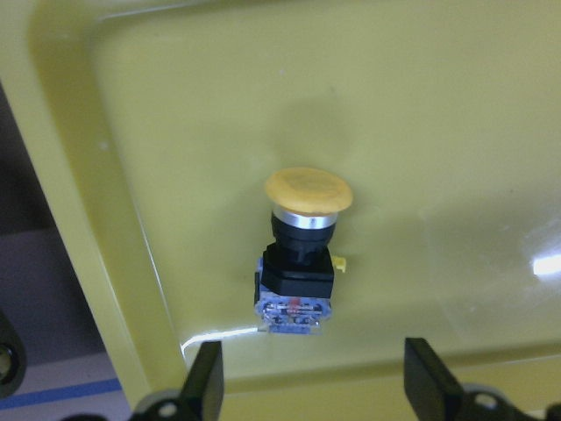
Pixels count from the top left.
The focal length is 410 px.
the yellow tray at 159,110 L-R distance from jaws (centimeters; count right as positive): -7
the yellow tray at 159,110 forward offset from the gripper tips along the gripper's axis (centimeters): 3
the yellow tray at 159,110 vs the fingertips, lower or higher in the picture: higher
